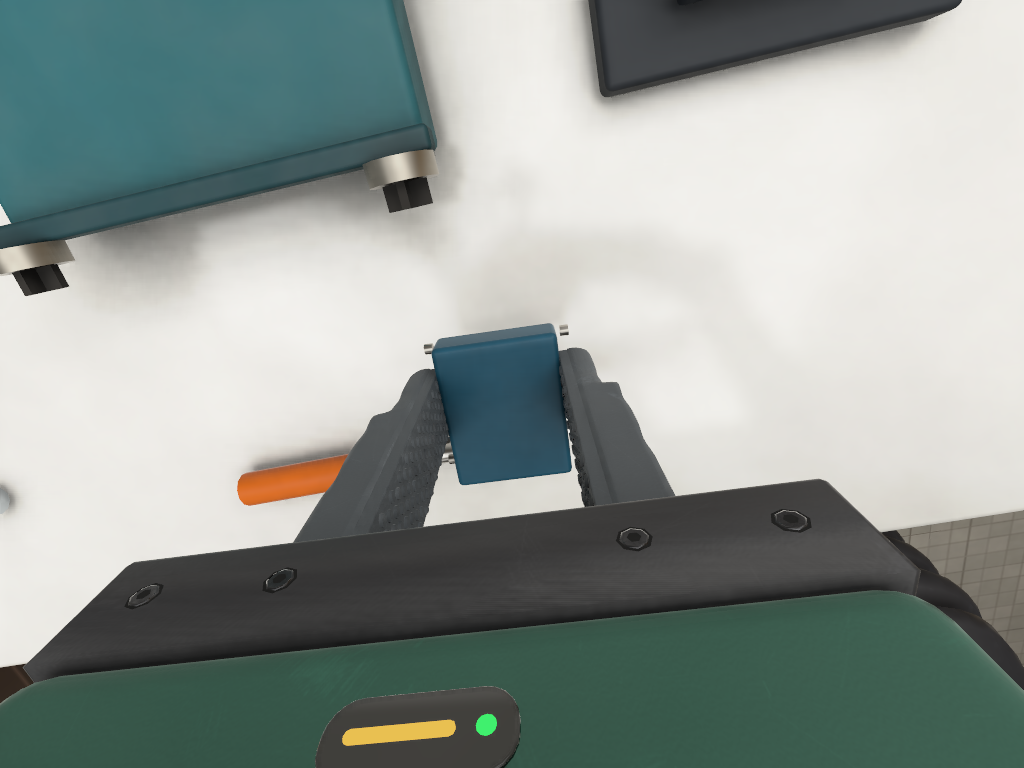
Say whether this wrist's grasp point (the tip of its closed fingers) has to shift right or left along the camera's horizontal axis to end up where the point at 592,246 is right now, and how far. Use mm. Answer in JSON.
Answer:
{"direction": "right", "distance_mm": 41}

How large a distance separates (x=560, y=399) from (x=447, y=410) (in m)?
0.04

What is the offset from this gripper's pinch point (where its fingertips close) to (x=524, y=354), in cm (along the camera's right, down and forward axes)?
(0.8, -1.2, -1.8)

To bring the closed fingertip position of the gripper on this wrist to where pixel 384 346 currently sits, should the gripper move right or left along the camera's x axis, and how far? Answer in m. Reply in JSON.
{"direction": "left", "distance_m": 0.061}

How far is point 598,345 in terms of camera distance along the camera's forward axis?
9.58 inches

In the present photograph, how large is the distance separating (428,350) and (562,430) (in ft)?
0.19

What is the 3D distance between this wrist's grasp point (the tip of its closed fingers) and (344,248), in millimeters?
107

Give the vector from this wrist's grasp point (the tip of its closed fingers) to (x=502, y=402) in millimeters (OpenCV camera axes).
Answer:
(0, 5, -11)

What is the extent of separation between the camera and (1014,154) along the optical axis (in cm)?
20.9

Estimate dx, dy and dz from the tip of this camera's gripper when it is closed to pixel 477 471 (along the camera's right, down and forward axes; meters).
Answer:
(-0.010, 0.032, 0.000)

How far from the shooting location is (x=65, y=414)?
262 mm

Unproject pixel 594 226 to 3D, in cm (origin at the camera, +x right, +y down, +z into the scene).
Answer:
(3.8, -7.2, 22.3)

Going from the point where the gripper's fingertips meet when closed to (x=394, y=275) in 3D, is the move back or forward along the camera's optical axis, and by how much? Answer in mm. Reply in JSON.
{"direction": "forward", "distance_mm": 46}

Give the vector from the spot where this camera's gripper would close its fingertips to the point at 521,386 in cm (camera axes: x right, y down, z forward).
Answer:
(0.7, -0.1, -1.3)

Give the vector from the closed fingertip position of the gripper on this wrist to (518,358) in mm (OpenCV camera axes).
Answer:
(6, -10, -17)

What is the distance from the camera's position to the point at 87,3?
0.542 ft

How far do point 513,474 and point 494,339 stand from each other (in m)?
0.05

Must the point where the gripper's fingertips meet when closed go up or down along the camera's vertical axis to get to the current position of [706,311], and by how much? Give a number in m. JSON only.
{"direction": "up", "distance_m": 0.037}

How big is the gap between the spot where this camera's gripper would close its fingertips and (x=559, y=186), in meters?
0.10

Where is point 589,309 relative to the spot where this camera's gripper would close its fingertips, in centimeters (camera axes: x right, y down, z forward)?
(4.1, -3.8, 5.1)
